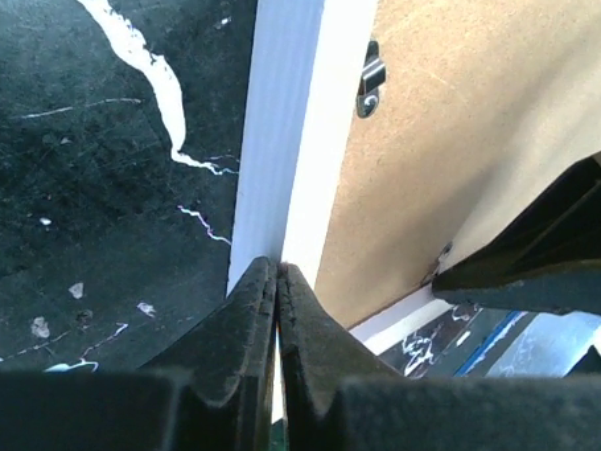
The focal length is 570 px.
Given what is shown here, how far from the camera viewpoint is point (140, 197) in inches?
5.08

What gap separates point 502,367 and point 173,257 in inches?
16.57

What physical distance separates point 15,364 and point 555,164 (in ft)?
0.858

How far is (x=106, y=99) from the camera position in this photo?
110 millimetres

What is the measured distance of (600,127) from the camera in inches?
12.05

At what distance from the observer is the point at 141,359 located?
16.2 cm

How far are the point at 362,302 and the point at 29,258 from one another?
13.7 centimetres

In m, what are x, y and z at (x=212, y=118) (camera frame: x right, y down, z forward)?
(-0.020, -0.025, 0.131)

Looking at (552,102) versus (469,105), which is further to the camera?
(552,102)

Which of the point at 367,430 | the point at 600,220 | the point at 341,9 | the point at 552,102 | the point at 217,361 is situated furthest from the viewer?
the point at 552,102

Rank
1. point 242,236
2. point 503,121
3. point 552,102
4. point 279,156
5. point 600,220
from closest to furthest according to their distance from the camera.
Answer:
point 279,156 → point 242,236 → point 600,220 → point 503,121 → point 552,102

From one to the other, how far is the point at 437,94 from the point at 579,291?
73 mm

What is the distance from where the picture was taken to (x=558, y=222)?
0.652 ft

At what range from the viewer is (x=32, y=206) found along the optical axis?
112 mm

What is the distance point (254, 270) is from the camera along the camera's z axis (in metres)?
0.134

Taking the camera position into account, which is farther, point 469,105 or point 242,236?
point 469,105

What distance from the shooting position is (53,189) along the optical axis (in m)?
0.113

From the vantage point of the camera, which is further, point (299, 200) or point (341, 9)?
point (299, 200)

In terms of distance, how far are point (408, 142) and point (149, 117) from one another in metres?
0.095

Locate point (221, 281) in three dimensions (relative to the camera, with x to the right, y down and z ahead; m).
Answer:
(-0.023, 0.016, 0.167)

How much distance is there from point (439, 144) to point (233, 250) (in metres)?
0.086

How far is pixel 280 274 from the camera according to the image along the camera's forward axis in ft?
0.450

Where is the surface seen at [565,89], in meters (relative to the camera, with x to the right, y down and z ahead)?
(0.115, -0.059, 0.248)
